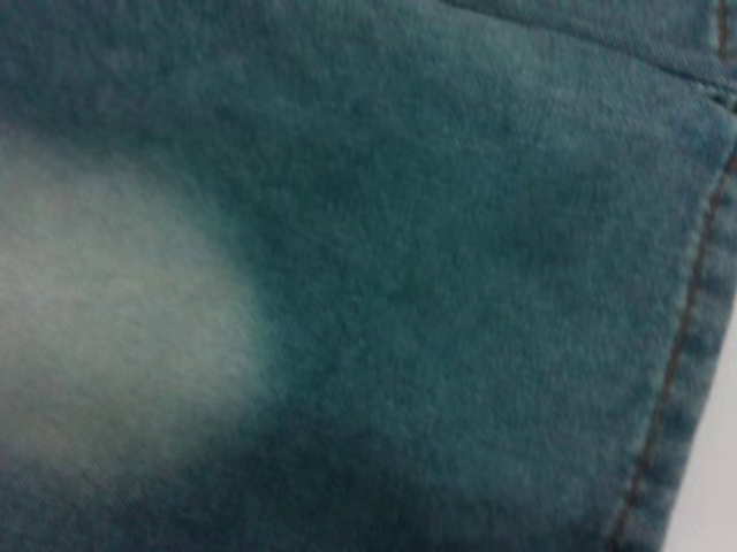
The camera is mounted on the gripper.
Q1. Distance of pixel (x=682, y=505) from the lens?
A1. approx. 197 mm

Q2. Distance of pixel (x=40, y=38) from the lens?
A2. approx. 202 mm

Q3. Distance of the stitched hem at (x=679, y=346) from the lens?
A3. approx. 203 mm

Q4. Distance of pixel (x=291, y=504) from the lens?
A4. approx. 191 mm

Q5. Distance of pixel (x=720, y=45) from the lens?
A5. approx. 221 mm

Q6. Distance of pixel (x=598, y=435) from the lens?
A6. approx. 197 mm

